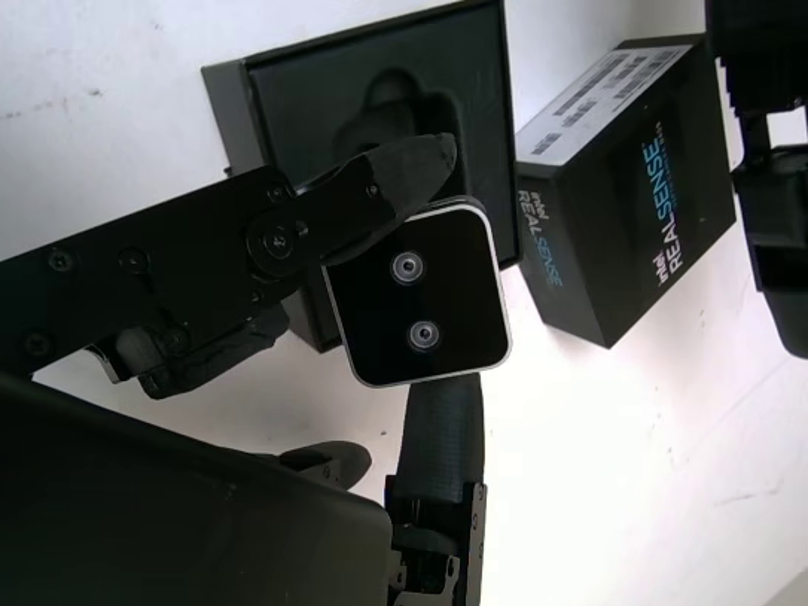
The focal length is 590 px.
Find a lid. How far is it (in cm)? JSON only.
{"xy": [618, 186], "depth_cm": 22.5}
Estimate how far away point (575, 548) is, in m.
0.38
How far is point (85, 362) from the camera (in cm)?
18.9
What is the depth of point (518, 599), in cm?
37.2
